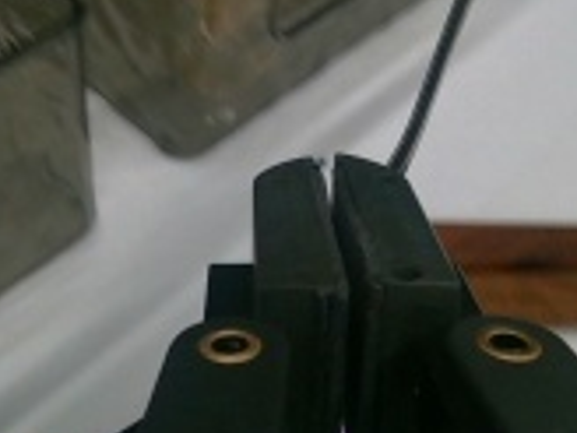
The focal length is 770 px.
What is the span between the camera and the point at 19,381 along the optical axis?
190 millimetres

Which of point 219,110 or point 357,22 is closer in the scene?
point 219,110

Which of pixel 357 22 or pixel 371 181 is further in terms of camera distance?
pixel 357 22

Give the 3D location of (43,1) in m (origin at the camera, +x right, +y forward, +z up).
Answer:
(-0.056, 0.170, 0.049)

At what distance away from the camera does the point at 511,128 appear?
268 mm

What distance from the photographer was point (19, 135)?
16.6 cm

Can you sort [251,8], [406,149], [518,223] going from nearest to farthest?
[251,8] → [518,223] → [406,149]

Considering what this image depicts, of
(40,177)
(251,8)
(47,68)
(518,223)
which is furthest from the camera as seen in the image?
(518,223)

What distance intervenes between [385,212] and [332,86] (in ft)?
0.596

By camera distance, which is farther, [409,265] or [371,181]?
[371,181]

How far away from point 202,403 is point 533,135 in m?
0.226

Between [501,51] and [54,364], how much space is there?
0.655ft

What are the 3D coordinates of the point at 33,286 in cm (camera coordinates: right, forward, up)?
(-7.0, 20.7, -1.9)

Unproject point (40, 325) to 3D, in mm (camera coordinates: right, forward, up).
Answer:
(-65, 200, -29)

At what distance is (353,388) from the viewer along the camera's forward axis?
0.083m

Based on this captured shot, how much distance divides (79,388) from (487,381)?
0.474 feet

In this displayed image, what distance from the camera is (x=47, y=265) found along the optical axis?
21.1cm

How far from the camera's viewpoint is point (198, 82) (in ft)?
0.704

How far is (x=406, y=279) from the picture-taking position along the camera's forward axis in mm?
81

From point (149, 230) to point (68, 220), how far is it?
26 millimetres

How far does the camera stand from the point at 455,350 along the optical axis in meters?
0.073

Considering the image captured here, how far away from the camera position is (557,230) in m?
0.229

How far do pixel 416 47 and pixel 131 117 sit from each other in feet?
0.373
